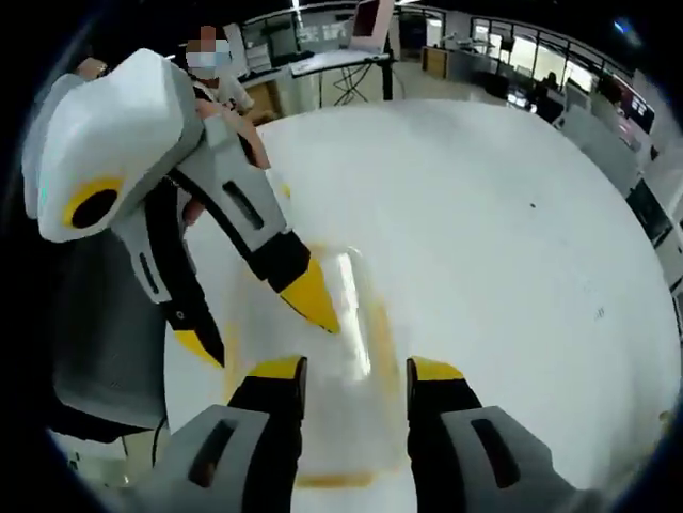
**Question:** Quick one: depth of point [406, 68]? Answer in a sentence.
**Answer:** I'd estimate 3527mm.

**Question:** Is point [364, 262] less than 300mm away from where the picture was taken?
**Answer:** yep

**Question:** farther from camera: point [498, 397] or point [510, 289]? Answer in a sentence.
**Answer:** That would be point [510, 289].

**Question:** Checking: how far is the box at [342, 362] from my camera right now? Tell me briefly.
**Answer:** Somewhere near 198mm.

